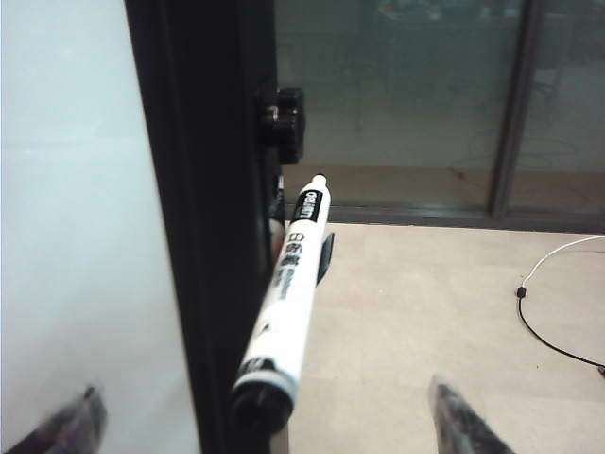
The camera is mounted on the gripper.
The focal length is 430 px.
**Question:** The black knob at 283,118: lateral and vertical shift needed to align the TCP?
**Answer:** right by 0.1 cm, then up by 4.4 cm

**Question:** how much distance between gripper fingers and the pen at 288,293
**Answer:** 3.5 cm

**Question:** What is the depth gap between the gripper fingertips and the black knob at 283,118, along the approach direction only?
**Answer:** 5.6 cm

